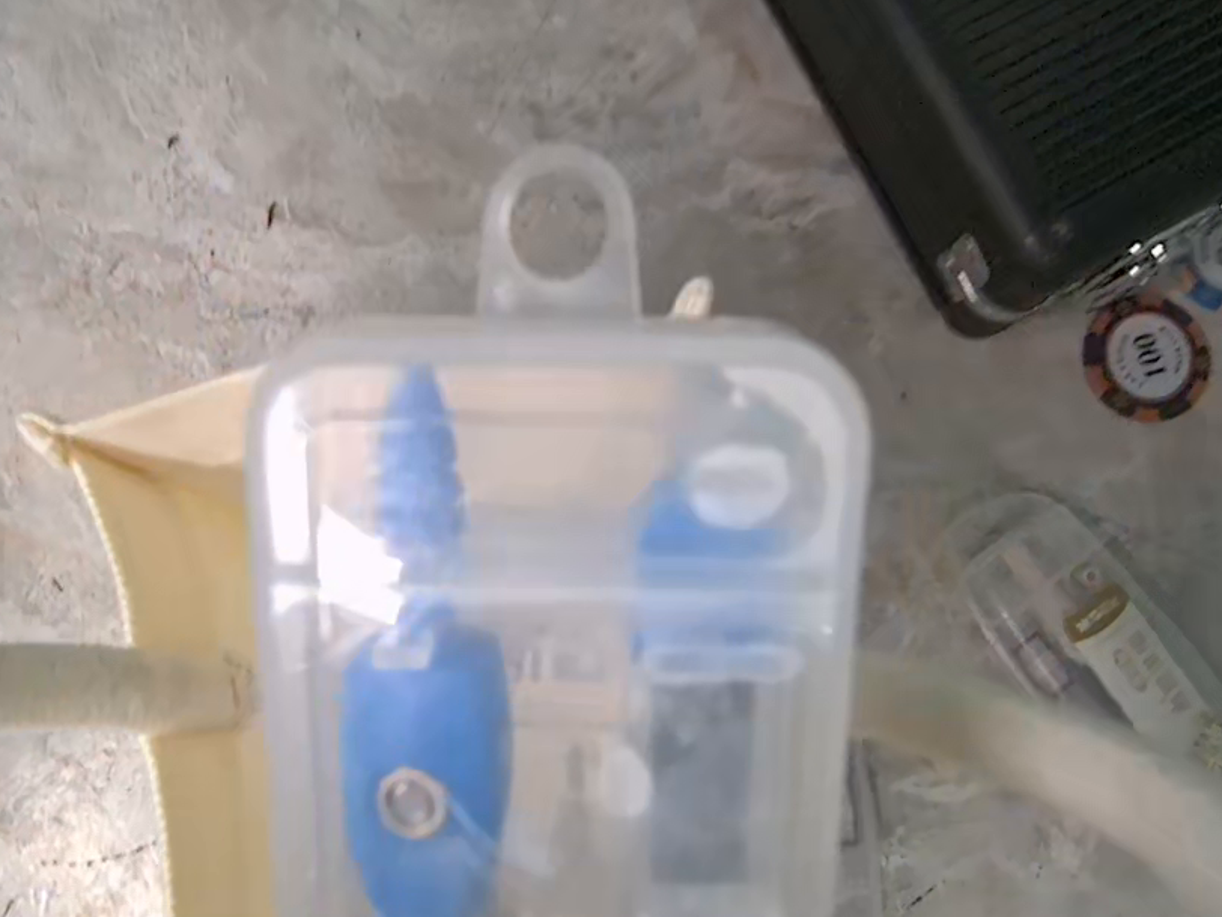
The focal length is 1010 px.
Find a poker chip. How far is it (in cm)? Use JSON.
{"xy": [1144, 350], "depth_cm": 33.5}
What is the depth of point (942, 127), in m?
0.28
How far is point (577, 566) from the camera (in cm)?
7.3
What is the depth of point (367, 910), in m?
0.08
